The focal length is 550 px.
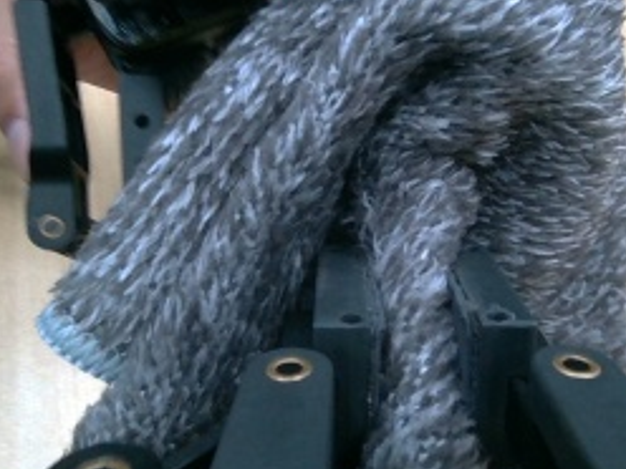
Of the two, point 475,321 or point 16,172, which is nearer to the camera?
point 475,321

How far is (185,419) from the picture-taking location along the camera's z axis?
0.257ft

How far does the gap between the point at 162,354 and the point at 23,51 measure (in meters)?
0.08

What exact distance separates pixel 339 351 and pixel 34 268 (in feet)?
0.70

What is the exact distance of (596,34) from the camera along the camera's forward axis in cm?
7.7

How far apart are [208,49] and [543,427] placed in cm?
11.0

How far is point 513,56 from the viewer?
74mm

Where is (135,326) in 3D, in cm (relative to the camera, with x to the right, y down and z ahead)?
(-2.4, 1.2, 7.6)

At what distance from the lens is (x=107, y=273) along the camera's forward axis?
0.07 meters

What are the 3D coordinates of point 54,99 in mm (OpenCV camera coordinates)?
(-54, -28, 119)

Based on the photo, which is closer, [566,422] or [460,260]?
[566,422]

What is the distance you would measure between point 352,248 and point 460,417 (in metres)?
0.03

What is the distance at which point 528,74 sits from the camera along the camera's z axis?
75mm

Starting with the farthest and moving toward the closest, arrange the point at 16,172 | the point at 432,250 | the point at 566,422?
the point at 16,172
the point at 432,250
the point at 566,422

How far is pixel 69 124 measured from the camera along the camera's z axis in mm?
124

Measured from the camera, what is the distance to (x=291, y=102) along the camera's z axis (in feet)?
0.24

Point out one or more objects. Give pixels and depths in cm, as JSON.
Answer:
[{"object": "fuzzy grey cloth", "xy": [412, 150], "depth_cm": 8.0}]

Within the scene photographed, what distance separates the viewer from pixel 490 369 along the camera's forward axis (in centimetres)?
7.0
